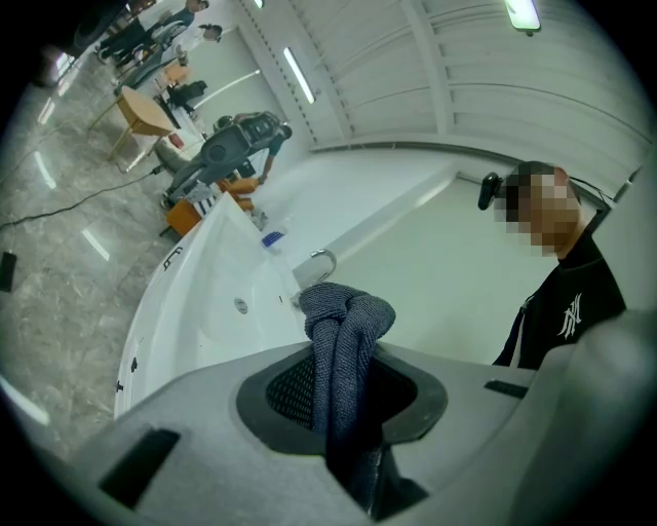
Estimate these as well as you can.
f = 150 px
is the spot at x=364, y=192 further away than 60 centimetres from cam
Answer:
Yes
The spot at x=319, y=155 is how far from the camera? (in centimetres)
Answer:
~352.6 centimetres
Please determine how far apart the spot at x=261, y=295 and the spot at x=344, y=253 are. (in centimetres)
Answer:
~62.4 centimetres
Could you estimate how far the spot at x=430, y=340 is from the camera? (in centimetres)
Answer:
~59.5 centimetres
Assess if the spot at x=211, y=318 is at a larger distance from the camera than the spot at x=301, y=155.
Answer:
No
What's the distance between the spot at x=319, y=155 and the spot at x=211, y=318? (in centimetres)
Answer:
~430.1 centimetres
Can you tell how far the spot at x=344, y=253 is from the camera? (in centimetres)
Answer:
~108.7 centimetres
